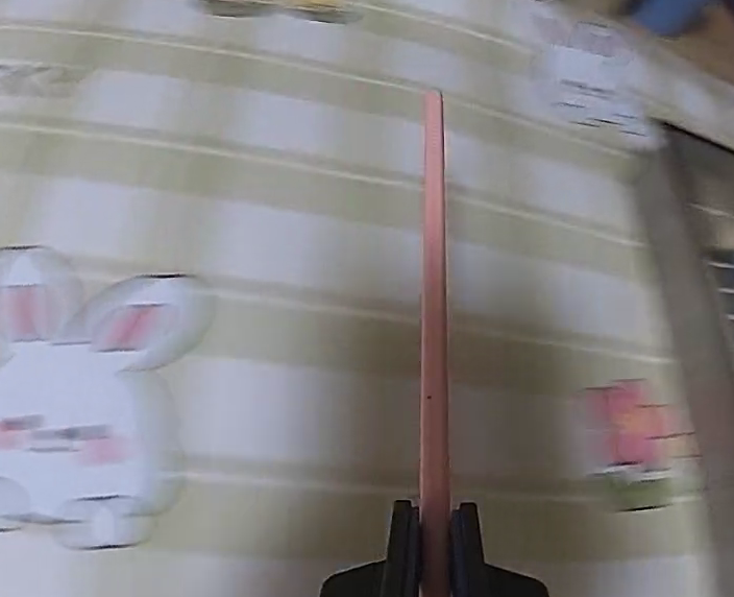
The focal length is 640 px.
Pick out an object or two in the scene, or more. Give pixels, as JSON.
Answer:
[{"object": "pink chopstick", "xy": [433, 328]}]

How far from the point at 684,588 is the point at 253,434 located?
0.17 metres

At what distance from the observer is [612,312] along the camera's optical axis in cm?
25.6

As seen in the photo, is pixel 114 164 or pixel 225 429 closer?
pixel 225 429

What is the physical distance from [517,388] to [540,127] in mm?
147

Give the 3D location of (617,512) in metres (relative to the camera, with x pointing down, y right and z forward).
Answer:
(0.077, 0.090, 0.209)

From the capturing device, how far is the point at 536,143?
296 mm

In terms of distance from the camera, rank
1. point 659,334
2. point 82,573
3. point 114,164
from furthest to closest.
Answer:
1. point 659,334
2. point 114,164
3. point 82,573

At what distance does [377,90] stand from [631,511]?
20.7 cm

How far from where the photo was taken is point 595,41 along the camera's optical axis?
1.170 ft

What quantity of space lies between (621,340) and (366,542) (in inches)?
5.42

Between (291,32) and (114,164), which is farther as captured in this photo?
(291,32)

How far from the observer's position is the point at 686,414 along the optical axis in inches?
9.24

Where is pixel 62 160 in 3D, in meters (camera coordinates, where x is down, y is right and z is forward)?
(-0.053, -0.114, 0.217)

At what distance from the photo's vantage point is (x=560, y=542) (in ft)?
0.65

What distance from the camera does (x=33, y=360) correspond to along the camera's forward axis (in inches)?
7.05

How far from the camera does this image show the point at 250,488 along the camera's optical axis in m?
0.18

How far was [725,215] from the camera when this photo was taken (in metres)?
0.32
